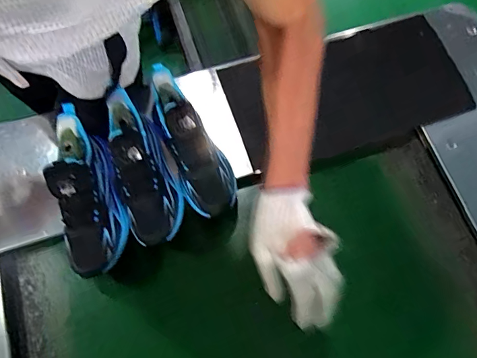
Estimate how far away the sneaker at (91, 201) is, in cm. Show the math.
Edges: (62, 105), (111, 267)
True size parallel to the image plane: about 26.0 cm
Size in pixels = sqrt((111 - 62)^2 + (267 - 105)^2) = 169 px
Focal length: about 380 px
Distance from the camera = focal length * true size / size in pixels = 380 * 26.0 / 169 = 58.5 cm
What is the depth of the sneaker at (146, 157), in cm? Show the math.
Edges: (118, 86), (160, 243)
True size parallel to the image plane: about 25.4 cm
Size in pixels = sqrt((160 - 118)^2 + (243 - 86)^2) = 163 px
Distance from the camera = focal length * true size / size in pixels = 380 * 25.4 / 163 = 59.2 cm
